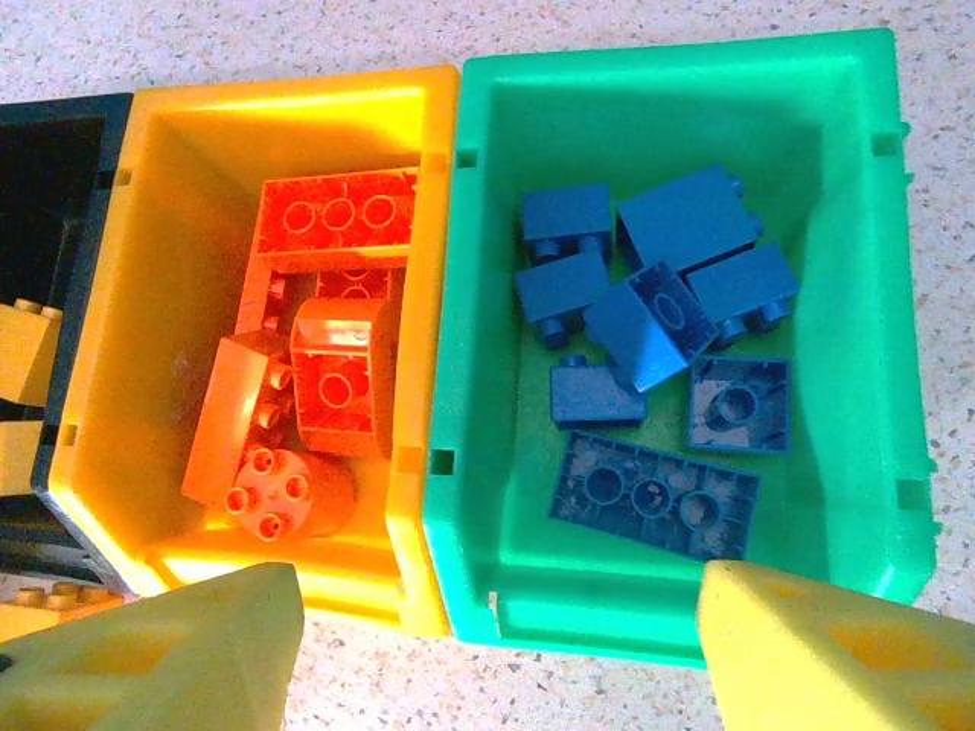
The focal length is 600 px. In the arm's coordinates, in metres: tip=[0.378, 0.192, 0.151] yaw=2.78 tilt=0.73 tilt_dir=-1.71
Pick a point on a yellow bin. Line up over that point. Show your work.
Yellow bin: pixel (169, 183)
Going straight down, the gripper lands at: (568, 551)
Gap right in the image ≈ -0.131 m
Gap up in the image ≈ 0.130 m
Image right, in the arm's axes = (cos(yaw), sin(yaw)) = (cos(2.78), sin(2.78)) = (-0.935, 0.354)
Image up, in the arm's axes = (-sin(yaw), cos(yaw)) = (-0.354, -0.935)
Move = gap right * image right + gap up * image up = -0.131 * (-0.935, 0.354) + 0.130 * (-0.354, -0.935) = (0.076, -0.168) m
Target = tip + move = (0.378, 0.192) + (0.076, -0.168) = (0.454, 0.024) m
Length of the move = sqrt(0.076^2 + (-0.168)^2) = 0.184 m
Already lined up (within 0.02 m)? 0.184 >= 0.02, so no
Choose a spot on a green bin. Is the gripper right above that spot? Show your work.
Green bin: pixel (503, 504)
Going straight down, the gripper lands at: (568, 551)
Gap right in the image ≈ -0.023 m
Gap up in the image ≈ 0.017 m
Image right, in the arm's axes = (cos(yaw), sin(yaw)) = (cos(2.78), sin(2.78)) = (-0.935, 0.354)
Image up, in the arm's axes = (-sin(yaw), cos(yaw)) = (-0.354, -0.935)
Move = gap right * image right + gap up * image up = -0.023 * (-0.935, 0.354) + 0.017 * (-0.354, -0.935) = (0.015, -0.024) m
Target = tip + move = (0.378, 0.192) + (0.015, -0.024) = (0.393, 0.168) m
Length of the move = sqrt(0.015^2 + (-0.024)^2) = 0.028 m
Lined up (within 0.02 m)? 0.028 >= 0.02, so no
